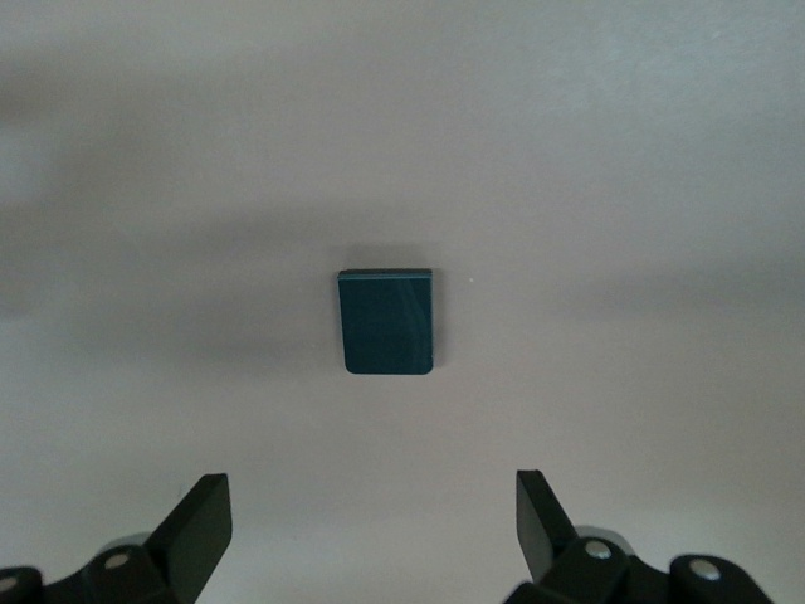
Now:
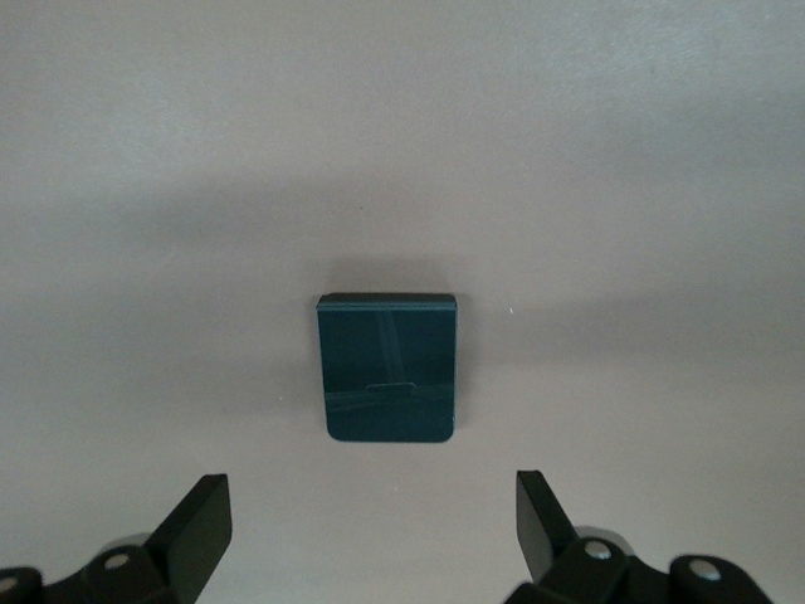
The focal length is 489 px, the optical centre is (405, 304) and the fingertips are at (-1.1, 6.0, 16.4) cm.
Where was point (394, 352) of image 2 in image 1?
[391, 310]
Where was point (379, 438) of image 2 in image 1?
[380, 371]
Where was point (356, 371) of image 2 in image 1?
[365, 324]
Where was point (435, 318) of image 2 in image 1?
[418, 285]
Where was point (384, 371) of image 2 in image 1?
[384, 323]
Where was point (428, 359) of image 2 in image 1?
[413, 314]
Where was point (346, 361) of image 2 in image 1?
[357, 317]
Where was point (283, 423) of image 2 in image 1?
[313, 363]
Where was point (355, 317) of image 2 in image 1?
[363, 286]
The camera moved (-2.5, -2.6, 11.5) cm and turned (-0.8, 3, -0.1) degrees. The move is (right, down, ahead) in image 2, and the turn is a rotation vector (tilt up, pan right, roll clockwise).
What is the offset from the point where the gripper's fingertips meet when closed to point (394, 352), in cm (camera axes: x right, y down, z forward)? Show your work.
In image 1: (391, 310)
Lens distortion: small
With the camera's turn undone = (391, 310) rotated by (0.8, -3, 0.1) degrees = (365, 303)
Parallax in y = 303 - 352 = -49 px
Pixels from centre = 303 - 304 = -1 px
Depth = (focal length · move down - pixels from centre · move ahead) / parallax = (489 · (-2.6) - (-1) · 11.5) / (-49) = (-1271.4 - (-11.5)) / (-49) = -1259.9 / (-49) = 25.7 cm
Right of the camera = (x - centre x) · depth / focal length = (394 - 405) · 25.7 / 489 = -0.6 cm
Down from the camera = (y - centre y) · depth / focal length = (352 - 304) · 25.7 / 489 = 2.5 cm
Offset = (right, down, depth) - fingertips = (-0.6, 2.5, 25.7) - (-1.1, 6.0, 16.4) = (0.5, -3.5, 9.3) cm
Between the fingers? no
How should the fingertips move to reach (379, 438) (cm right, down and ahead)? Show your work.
In image 1: (380, 371)
Lens distortion: small
With the camera's turn undone = (380, 371) rotated by (0.8, -3, 0.1) degrees = (354, 364)
Parallax in y = 364 - 438 = -74 px
Pixels from centre = 364 - 304 = 60 px
Depth = (focal length · move down - pixels from centre · move ahead) / parallax = (489 · (-2.6) - 60 · 11.5) / (-74) = (-1271.4 - 690) / (-74) = -1961.4 / (-74) = 26.5 cm
Right of the camera = (x - centre x) · depth / focal length = (379 - 405) · 26.5 / 489 = -1.4 cm
Down from the camera = (y - centre y) · depth / focal length = (438 - 304) · 26.5 / 489 = 7.3 cm
Offset = (right, down, depth) - fingertips = (-1.4, 7.3, 26.5) - (-1.1, 6.0, 16.4) = (-0.3, 1.3, 10.1) cm
Between the fingers? no
